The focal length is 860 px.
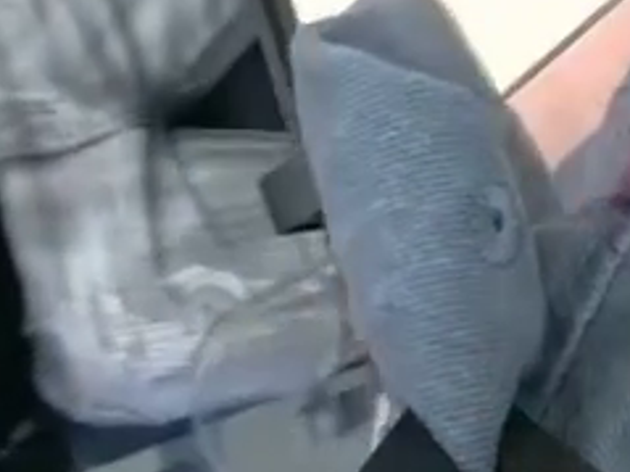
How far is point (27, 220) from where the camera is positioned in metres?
0.78

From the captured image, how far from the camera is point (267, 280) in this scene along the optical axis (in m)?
0.69

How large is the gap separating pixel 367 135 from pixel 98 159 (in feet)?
2.31

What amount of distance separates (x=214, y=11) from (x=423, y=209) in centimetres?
70.5

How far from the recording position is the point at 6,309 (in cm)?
75.3

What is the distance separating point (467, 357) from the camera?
9.0cm

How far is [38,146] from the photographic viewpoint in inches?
30.83

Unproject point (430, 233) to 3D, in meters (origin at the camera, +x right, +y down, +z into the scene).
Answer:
(0.013, 0.000, 0.096)

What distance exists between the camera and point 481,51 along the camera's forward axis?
11.97 inches

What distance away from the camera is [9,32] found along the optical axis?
2.549 ft

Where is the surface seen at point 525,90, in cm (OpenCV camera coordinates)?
(7.4, -5.0, 29.7)

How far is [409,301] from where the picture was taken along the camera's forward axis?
3.67 inches

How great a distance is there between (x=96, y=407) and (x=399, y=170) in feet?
2.40

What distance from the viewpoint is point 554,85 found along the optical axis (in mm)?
291

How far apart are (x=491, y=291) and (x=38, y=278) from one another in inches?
28.89

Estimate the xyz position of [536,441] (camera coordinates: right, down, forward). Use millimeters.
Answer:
(24, 22, 88)
